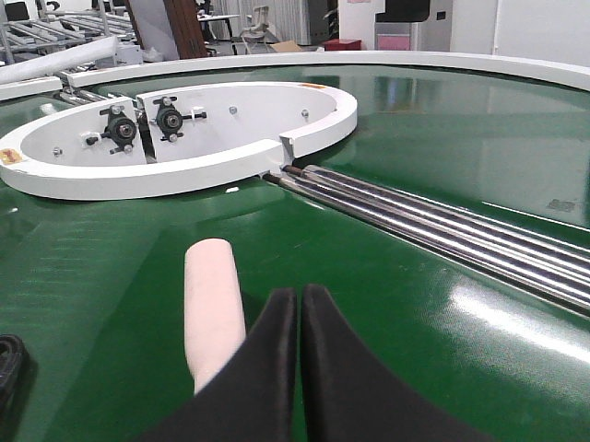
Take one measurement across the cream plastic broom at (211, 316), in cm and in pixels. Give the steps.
Actual size ~ 4.0 cm
Opposite edges: (183, 316), (243, 316)
Size in the image = 243 - 183 = 60 px
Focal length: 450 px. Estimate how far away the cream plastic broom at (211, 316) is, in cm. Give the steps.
Depth = focal length * actual size / size in the image = 450 * 4.0 / 60 = 30.0 cm
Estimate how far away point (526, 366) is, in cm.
30.8
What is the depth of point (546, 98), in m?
0.915
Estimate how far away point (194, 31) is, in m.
2.002
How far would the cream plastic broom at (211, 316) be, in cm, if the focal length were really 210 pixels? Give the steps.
Depth = focal length * actual size / size in the image = 210 * 4.0 / 60 = 14.0 cm
